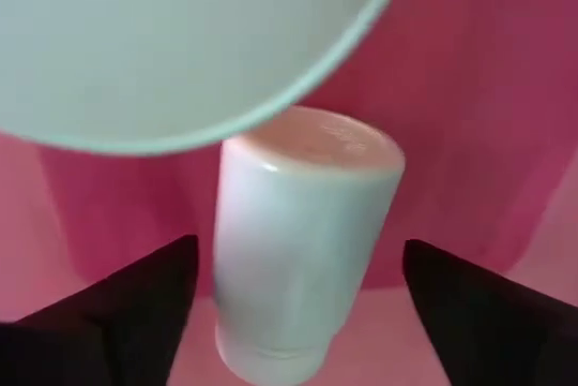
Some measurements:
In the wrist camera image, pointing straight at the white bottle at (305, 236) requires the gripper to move up.
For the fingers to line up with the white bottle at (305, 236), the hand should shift 0.003 metres left.
